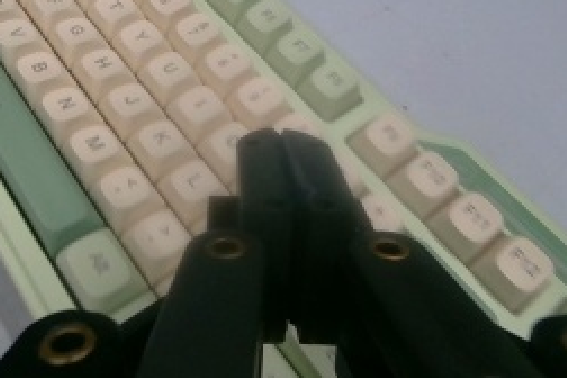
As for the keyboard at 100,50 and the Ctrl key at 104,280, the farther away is the keyboard.
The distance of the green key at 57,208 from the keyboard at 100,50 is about 63 mm.
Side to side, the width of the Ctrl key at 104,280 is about 16 mm.
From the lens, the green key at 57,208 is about 143 mm away.
